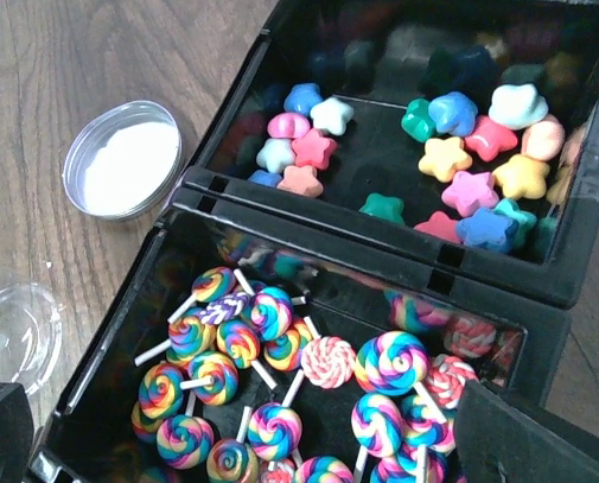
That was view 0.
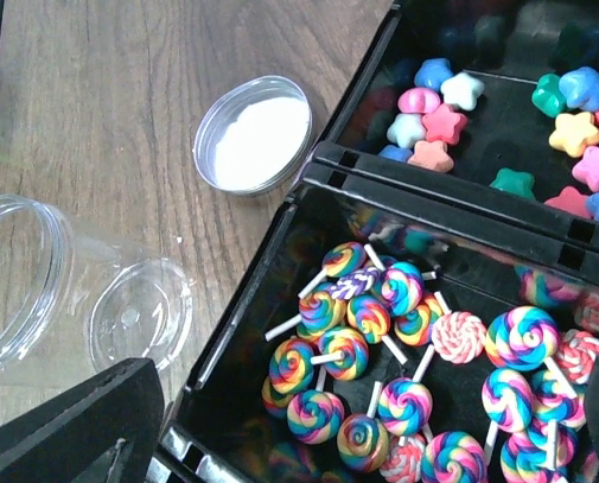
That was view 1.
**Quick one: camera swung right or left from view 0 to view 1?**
left

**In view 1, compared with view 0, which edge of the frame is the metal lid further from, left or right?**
left

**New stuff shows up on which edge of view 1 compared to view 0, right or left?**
left

